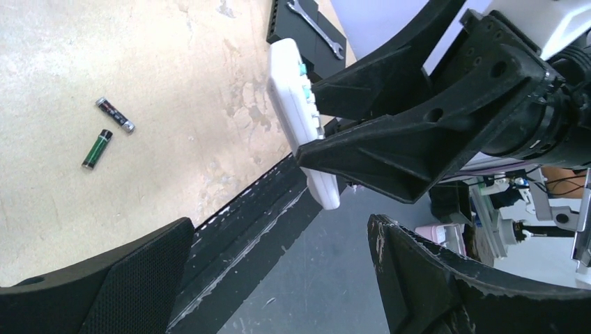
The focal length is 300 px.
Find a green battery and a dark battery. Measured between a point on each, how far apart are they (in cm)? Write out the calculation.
Green battery: at (103, 139), depth ≈ 30.1 cm
Dark battery: at (103, 104), depth ≈ 30.8 cm
Offset across the image ≈ 3.7 cm
Depth offset = 30.8 - 30.1 = 0.7 cm
Straight-line distance = √(offset across the image² + depth offset²) = √(3.7² + 0.7²) = 3.8 cm
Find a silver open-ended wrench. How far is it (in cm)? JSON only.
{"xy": [339, 50], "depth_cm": 64.6}
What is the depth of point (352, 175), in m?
0.191
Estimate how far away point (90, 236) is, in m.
0.285
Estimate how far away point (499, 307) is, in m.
0.056
